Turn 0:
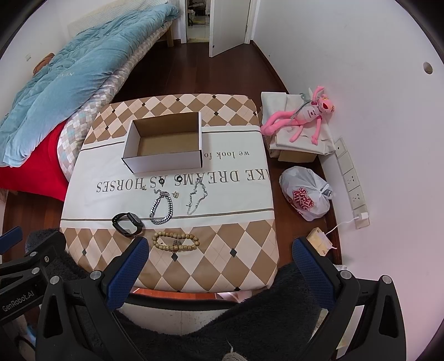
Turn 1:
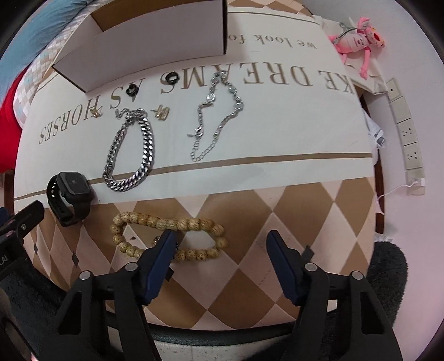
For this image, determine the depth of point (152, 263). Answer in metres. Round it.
0.08 m
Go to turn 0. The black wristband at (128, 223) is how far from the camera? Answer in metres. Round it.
0.35 m
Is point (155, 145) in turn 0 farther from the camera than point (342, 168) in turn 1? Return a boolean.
true
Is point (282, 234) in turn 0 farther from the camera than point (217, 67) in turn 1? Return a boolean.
true
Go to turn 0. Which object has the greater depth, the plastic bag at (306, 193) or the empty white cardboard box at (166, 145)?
the plastic bag
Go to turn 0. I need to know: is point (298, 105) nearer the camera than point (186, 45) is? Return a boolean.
true
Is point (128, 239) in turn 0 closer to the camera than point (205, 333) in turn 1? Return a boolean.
false
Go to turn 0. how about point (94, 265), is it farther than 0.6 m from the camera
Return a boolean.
false
